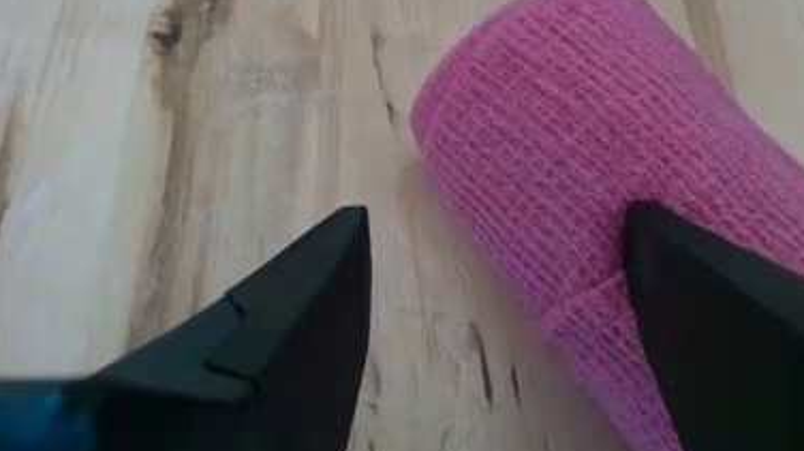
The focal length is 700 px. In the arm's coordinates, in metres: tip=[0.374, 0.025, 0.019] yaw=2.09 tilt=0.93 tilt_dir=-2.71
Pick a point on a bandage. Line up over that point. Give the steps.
Bandage: pixel (612, 154)
Where the gripper would land: (488, 274)
Gap right in the image ≈ 0.016 m
Gap up in the image ≈ 0.013 m
Image right, in the arm's axes = (cos(yaw), sin(yaw)) = (cos(2.09), sin(2.09)) = (-0.496, 0.868)
Image up, in the arm's axes = (-sin(yaw), cos(yaw)) = (-0.868, -0.496)
Move = gap right × image right + gap up × image up = 0.016 × (-0.496, 0.868) + 0.013 × (-0.868, -0.496) = (-0.019, 0.007) m
Goal = tip + move = (0.374, 0.025) + (-0.019, 0.007) = (0.355, 0.032) m
Distance to move = √((-0.019)² + 0.007²) = 0.02025 m
Lined up to begin with (within 0.02 m)? 0.02025 ≥ 0.02, so no
